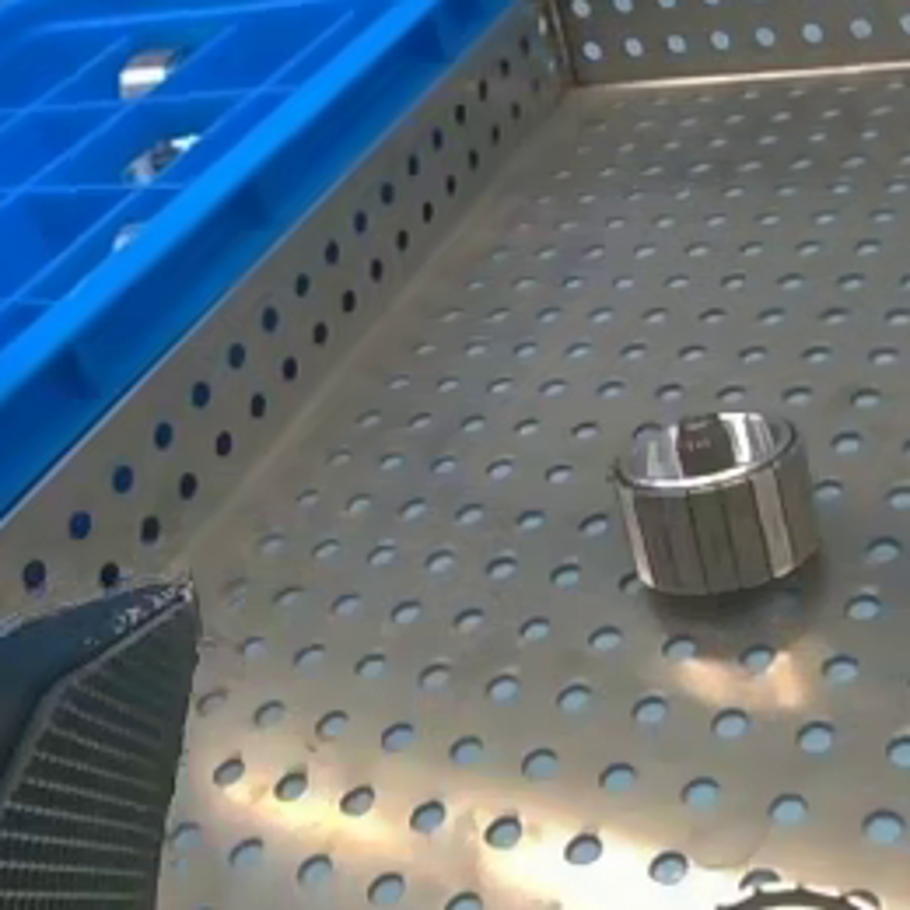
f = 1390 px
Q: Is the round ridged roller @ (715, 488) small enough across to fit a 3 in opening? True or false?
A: True
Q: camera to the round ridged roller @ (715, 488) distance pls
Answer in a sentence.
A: In this image, the depth of the round ridged roller @ (715, 488) is roughly 26.6 cm.
